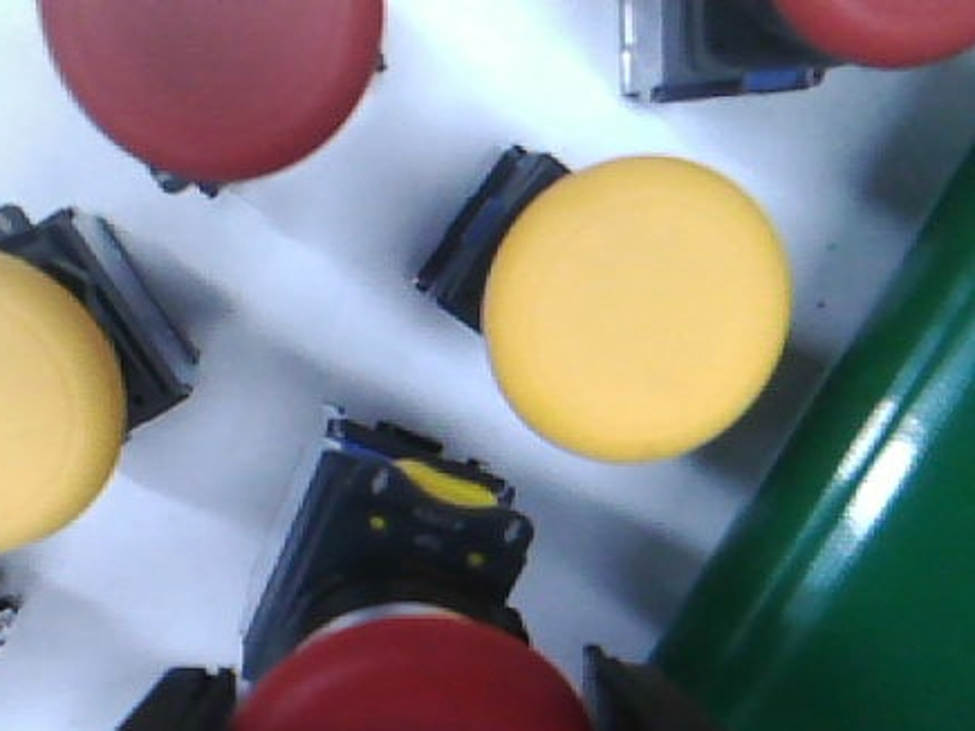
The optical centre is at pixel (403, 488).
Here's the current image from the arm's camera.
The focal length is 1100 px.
How is the yellow button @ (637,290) positioned relative to the camera? Give its x, y, z in millimeters, where the axes are x right, y down, z forward. [29, -24, 135]
